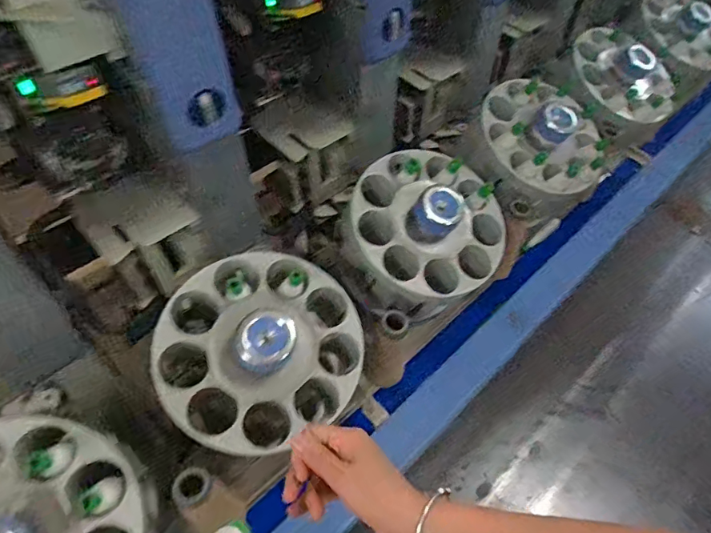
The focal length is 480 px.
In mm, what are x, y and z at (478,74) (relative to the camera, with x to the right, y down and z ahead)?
(245, -380, 937)

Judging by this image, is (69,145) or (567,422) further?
(567,422)

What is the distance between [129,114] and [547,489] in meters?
1.202

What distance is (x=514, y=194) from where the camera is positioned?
0.810 m

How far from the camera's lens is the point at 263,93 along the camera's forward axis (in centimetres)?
74.4

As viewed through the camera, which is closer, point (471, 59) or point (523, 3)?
point (471, 59)

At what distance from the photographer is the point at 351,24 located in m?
0.673

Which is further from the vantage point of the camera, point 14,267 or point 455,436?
point 455,436

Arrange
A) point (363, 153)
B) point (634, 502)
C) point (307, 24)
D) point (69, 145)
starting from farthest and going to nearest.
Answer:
point (634, 502) > point (363, 153) > point (307, 24) > point (69, 145)

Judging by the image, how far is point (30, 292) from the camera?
0.718m

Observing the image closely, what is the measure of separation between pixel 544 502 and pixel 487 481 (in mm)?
147

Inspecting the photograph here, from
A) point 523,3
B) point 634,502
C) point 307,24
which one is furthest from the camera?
point 634,502

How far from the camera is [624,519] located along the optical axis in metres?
1.145

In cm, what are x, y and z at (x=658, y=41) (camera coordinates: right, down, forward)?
(72.8, -54.2, 109.7)

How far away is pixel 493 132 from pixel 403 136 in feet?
0.818

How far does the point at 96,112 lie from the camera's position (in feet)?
1.910

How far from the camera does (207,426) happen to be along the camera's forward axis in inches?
22.20

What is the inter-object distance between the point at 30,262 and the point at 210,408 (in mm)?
360

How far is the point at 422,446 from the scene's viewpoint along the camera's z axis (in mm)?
1251

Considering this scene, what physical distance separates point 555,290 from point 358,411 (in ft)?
2.595

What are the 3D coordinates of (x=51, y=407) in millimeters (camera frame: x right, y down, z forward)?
(-429, 201, 729)

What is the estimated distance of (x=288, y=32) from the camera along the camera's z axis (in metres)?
0.677

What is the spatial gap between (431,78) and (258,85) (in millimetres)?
381
